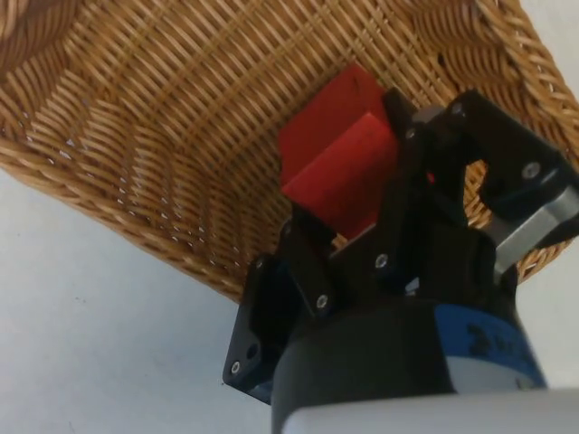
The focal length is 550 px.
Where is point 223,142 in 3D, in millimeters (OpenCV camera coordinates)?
(-36, -44, 288)

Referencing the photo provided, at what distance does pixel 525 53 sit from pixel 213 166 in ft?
0.525

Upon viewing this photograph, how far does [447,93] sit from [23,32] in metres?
0.205

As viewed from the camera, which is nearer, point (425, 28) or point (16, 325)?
point (425, 28)

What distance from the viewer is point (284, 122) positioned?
28.5 centimetres

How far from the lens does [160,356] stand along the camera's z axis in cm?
40.4

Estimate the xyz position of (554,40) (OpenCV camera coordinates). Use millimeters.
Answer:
(143, -102, 303)

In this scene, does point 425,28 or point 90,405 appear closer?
point 425,28

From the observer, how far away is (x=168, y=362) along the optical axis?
41.1 centimetres

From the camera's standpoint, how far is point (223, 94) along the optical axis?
27.1cm

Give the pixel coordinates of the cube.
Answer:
[340, 162]

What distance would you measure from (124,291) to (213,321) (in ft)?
0.223

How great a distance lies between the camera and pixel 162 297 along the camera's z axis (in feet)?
1.204

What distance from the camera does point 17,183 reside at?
0.293 metres

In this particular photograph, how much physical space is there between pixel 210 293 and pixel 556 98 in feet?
0.778

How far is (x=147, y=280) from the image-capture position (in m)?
0.355

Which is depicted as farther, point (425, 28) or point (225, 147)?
point (225, 147)

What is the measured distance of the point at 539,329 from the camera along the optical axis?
18.90 inches
